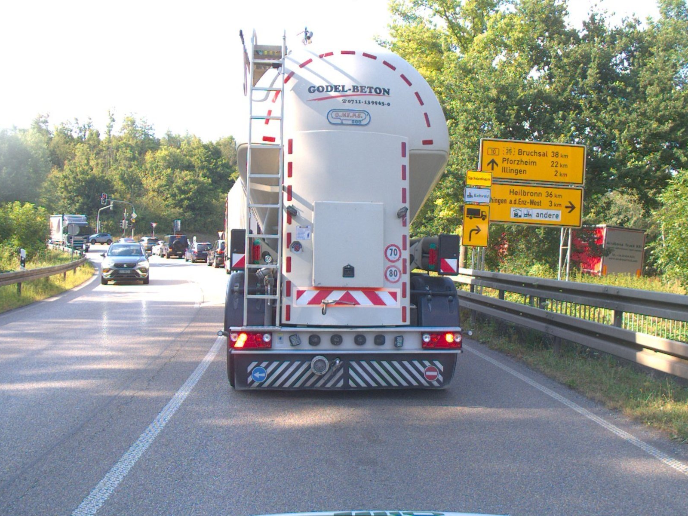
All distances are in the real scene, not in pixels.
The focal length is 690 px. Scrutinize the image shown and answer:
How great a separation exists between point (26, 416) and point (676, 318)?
7.25m

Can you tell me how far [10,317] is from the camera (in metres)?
15.1

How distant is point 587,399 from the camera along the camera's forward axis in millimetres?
7428

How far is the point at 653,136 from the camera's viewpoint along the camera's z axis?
23.5 m

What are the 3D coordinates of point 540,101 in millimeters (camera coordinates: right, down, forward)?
(6903, -5248, 24276)

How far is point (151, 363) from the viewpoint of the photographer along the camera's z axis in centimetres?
918

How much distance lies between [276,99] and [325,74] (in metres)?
0.59

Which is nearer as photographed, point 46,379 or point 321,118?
point 321,118

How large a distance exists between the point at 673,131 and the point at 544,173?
910 centimetres

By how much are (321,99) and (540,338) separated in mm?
5553

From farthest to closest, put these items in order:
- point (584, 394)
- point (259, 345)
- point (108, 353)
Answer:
point (108, 353) → point (584, 394) → point (259, 345)

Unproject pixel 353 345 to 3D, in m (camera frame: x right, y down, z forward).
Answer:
(0.10, 0.87, 7.19)

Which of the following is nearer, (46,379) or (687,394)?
(687,394)

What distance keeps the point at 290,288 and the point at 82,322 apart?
8.52 meters

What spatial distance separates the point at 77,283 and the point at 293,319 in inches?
873

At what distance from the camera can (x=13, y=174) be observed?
46.5 metres

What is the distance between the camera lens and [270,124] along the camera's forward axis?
24.6 ft

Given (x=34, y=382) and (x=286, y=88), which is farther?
(x=34, y=382)

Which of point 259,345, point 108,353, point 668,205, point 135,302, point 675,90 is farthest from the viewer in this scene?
point 675,90

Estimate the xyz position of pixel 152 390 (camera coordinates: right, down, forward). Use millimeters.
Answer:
(-2051, 1344, 7444)

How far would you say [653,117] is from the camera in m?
23.7

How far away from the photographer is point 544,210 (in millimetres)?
17730

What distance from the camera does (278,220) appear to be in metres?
8.38
